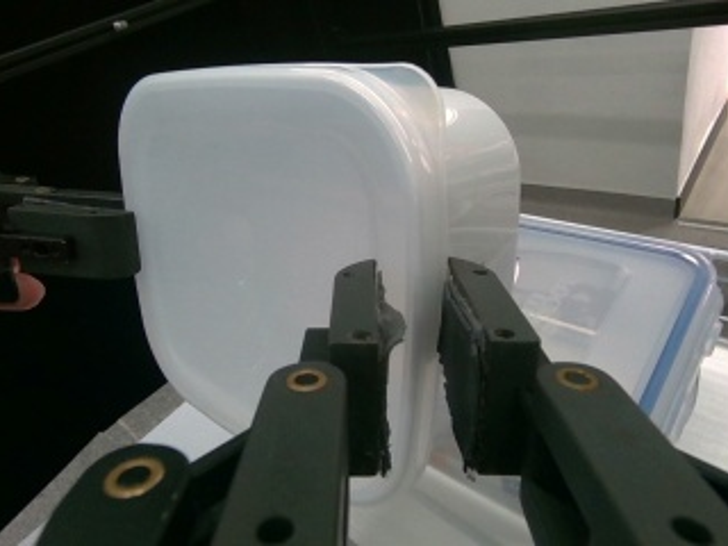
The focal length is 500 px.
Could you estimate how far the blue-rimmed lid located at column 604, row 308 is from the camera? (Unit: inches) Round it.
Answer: That's 8 in.
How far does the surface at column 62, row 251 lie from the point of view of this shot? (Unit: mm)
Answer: The camera is 166 mm from the surface at column 62, row 251.
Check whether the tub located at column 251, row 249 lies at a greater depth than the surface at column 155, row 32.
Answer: no
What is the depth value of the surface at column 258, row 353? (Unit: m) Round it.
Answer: Maybe 0.18 m.
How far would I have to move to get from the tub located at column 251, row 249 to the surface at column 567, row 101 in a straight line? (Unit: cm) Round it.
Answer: About 167 cm, straight-line.
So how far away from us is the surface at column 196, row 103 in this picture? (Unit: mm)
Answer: It's roughly 151 mm from the lens.
